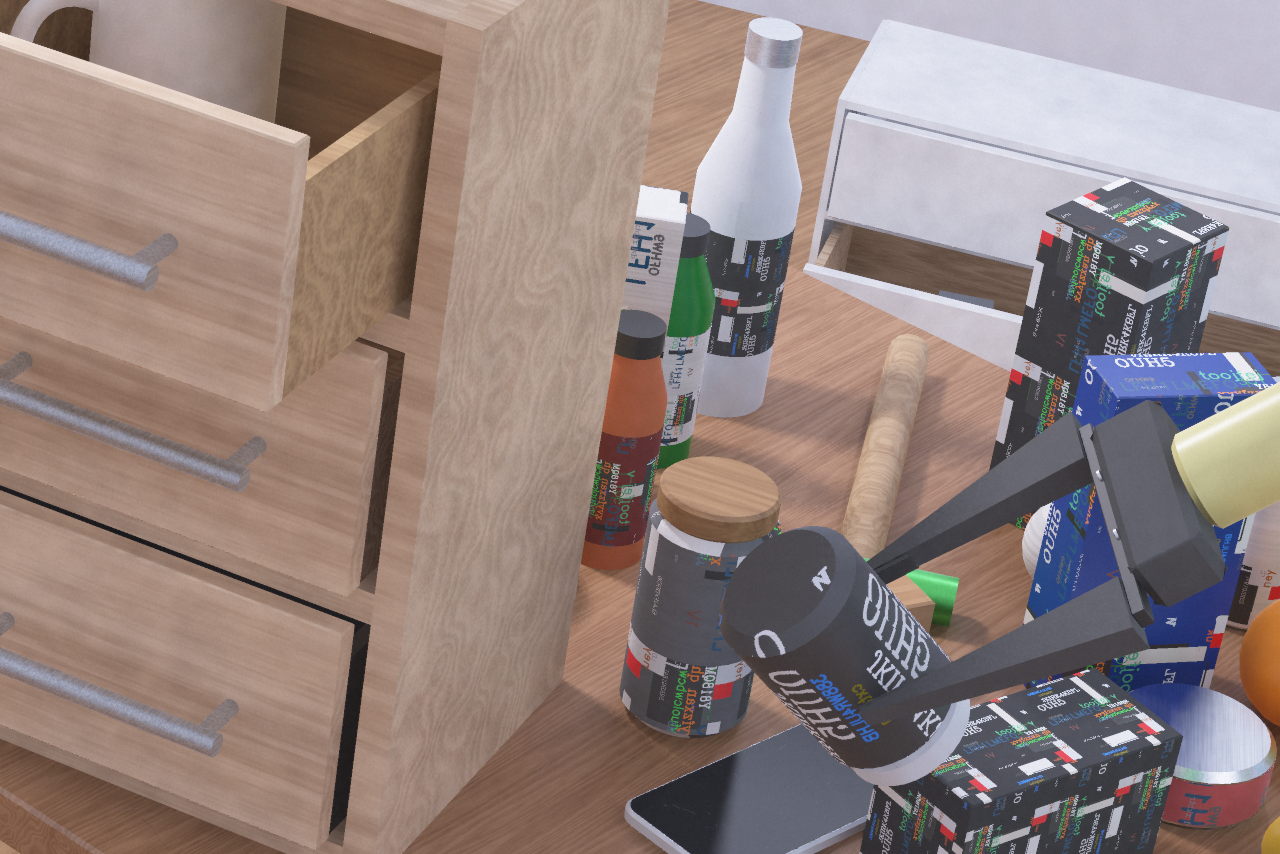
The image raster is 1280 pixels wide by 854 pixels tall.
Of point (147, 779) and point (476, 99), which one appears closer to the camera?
point (476, 99)

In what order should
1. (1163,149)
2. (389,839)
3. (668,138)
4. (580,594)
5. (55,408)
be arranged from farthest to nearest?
(668,138) > (1163,149) > (580,594) > (389,839) > (55,408)

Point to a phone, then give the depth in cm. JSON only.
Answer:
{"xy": [757, 802], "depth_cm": 175.3}

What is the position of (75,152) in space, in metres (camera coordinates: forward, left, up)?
(1.427, 0.221, 0.108)

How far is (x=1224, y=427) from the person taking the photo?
1.436 m

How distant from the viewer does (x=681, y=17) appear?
14.630 feet

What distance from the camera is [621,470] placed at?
1901mm

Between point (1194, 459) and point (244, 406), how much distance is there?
1.348 ft

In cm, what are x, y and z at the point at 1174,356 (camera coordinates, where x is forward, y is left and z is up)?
(182.4, -26.8, 3.5)

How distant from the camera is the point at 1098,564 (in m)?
1.828

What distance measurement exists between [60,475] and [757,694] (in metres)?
0.405

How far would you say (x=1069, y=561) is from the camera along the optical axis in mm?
1835

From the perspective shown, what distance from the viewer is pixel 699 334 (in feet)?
6.550

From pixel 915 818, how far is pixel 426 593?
10.28 inches

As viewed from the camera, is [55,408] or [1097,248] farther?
[1097,248]

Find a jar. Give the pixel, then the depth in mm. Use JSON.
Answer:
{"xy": [686, 593], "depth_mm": 1759}

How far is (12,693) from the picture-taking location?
66.63 inches

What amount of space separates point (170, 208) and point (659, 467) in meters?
0.652

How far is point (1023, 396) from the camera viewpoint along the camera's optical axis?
6.565 ft
